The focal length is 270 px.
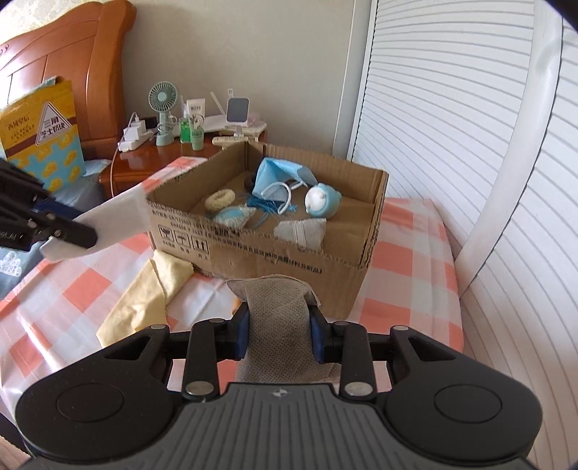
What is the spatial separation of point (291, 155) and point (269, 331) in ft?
1.227

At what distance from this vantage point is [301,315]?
12.4 cm

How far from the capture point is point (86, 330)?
0.227 m

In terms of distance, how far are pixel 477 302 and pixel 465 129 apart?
0.973 ft

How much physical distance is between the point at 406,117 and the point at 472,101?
251 millimetres

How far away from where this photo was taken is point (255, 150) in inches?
17.96

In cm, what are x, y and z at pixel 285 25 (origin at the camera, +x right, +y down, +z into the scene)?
(2.0, -78.5, 71.2)

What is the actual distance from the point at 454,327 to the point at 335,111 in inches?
36.20

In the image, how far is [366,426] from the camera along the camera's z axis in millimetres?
44

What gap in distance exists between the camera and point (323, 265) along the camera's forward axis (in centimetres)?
22.5

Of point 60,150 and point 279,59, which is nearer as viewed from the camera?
point 60,150

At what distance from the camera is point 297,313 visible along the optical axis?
12.5cm

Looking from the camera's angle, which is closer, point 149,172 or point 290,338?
point 290,338

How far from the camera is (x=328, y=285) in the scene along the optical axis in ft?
0.778

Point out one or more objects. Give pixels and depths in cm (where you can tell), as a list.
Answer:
- yellow cloth (145, 297): 26.5 cm
- grey mesh cloth (278, 307)

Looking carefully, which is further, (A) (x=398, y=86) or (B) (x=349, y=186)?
(A) (x=398, y=86)

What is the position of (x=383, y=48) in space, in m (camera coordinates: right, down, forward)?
(0.322, -0.625, 0.627)

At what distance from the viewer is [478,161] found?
1.105 ft
